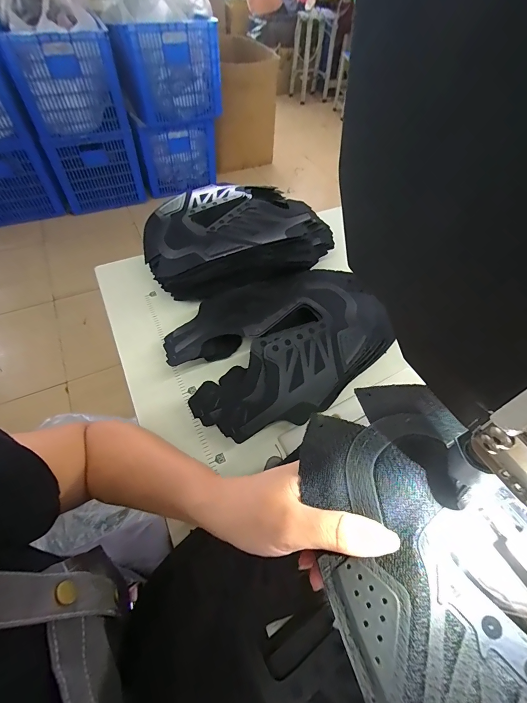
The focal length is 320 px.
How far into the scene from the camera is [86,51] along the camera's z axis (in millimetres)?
1488

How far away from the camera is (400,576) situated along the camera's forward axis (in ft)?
0.535

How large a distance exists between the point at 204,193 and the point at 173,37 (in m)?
1.671

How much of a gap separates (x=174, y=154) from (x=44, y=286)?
114.7cm

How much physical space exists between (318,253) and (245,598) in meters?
0.471

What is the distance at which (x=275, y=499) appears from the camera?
18.3cm

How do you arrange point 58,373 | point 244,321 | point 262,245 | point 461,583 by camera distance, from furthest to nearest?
point 58,373 → point 262,245 → point 244,321 → point 461,583

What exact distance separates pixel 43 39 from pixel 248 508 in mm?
2002

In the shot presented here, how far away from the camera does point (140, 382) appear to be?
1.400 feet

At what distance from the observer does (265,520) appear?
0.176m

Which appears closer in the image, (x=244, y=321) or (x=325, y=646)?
(x=325, y=646)

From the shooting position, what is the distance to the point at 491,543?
0.539 feet

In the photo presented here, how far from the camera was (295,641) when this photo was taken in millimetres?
246

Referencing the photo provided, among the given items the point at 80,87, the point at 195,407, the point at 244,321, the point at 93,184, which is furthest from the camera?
the point at 93,184

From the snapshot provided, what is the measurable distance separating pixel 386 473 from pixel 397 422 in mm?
36

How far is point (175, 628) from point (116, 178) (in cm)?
218.0

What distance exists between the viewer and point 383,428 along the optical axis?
0.206 m

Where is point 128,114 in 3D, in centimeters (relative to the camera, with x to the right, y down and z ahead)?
(-71.2, -125.1, 168.6)

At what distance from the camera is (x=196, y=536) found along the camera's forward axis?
29.0cm

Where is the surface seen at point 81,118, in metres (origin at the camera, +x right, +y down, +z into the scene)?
(-0.914, -1.170, 1.599)

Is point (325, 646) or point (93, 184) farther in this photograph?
point (93, 184)

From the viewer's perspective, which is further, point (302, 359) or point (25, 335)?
point (25, 335)

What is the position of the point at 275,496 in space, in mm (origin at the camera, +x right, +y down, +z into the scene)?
(7, 84, 184)
